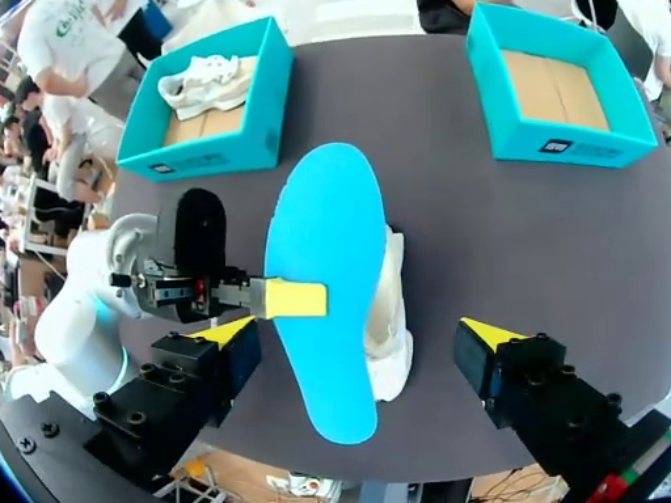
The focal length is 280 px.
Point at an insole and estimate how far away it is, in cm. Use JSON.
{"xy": [328, 280], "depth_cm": 18.3}
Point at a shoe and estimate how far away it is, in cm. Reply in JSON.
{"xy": [388, 320], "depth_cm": 33.8}
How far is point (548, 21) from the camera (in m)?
0.365
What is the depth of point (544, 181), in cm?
43.8
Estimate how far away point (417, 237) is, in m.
0.453
